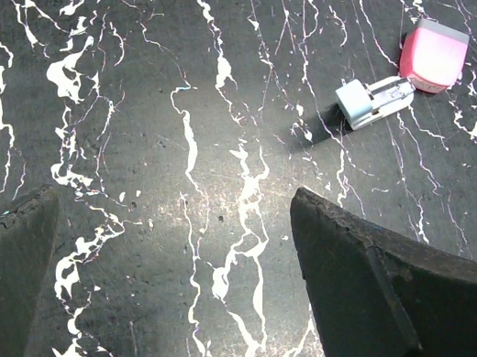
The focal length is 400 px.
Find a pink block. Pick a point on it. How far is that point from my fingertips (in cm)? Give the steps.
Where the fingertips would meet: at (173, 195), depth ≈ 14.9 cm
Pink block: at (437, 44), depth ≈ 31.5 cm
Forward = object depth - fingertip depth = 31.5 - 14.9 = 16.6 cm
Right of the fingertips ≈ 20.9 cm
Down from the fingertips ≈ -10.1 cm
Distance = √(forward² + right² + down²) = √(16.6² + 20.9² + (-10.1)²) = 28.5 cm
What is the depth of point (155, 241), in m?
0.28
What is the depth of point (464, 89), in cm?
33.0
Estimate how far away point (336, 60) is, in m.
0.33
